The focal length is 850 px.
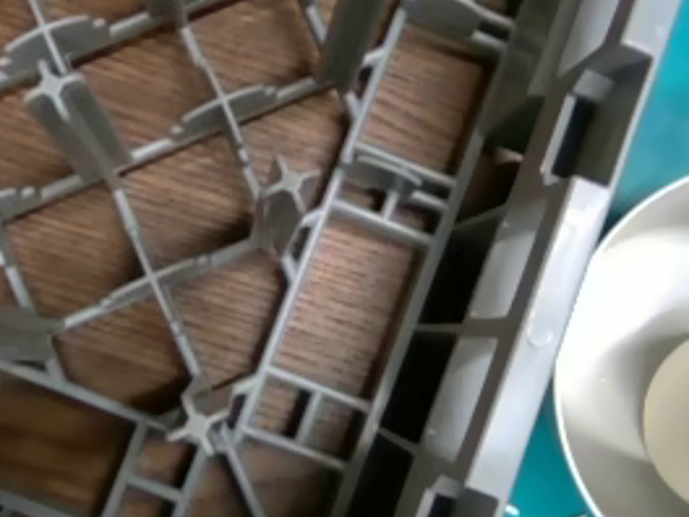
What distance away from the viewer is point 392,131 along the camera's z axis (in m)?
0.271

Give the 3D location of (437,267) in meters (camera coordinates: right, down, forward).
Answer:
(0.027, 0.003, 0.250)

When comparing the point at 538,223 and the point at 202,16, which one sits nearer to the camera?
the point at 538,223

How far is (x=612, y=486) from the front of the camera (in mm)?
258

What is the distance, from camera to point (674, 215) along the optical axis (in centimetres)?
25.0

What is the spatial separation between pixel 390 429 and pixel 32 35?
14.7 cm

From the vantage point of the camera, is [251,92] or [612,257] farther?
[612,257]

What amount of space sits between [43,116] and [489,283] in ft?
0.345

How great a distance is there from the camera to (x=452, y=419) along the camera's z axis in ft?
0.614

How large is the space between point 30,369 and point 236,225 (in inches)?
2.94

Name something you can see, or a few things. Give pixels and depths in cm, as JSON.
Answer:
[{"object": "grey bowl", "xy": [687, 275], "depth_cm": 27.3}]

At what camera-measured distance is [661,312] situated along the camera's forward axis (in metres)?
0.272

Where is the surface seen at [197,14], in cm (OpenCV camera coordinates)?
(-4.6, -7.6, 26.6)

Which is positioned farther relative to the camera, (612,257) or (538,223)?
(612,257)

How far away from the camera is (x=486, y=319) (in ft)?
0.616

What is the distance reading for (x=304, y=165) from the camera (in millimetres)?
265

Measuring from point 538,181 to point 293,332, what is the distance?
0.097 metres

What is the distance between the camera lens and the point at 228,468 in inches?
9.75
